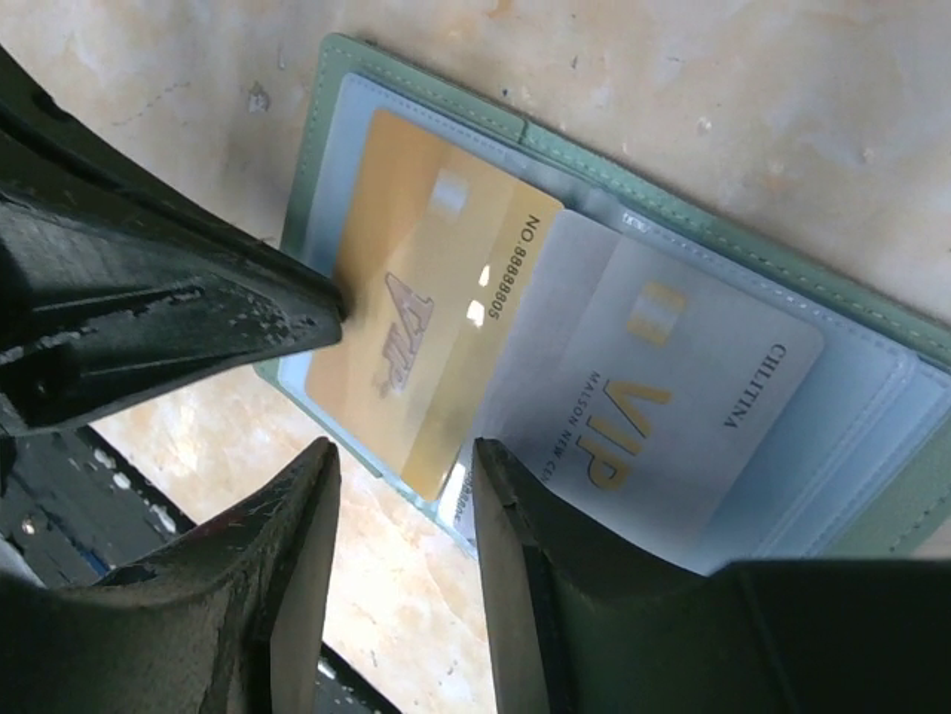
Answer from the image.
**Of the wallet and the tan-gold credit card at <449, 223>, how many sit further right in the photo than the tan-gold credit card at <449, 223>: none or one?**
One.

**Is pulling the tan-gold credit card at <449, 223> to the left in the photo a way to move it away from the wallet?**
Yes.

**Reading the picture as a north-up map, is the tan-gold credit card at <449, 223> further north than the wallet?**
Yes.

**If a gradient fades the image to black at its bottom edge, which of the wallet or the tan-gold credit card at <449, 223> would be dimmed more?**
The wallet.

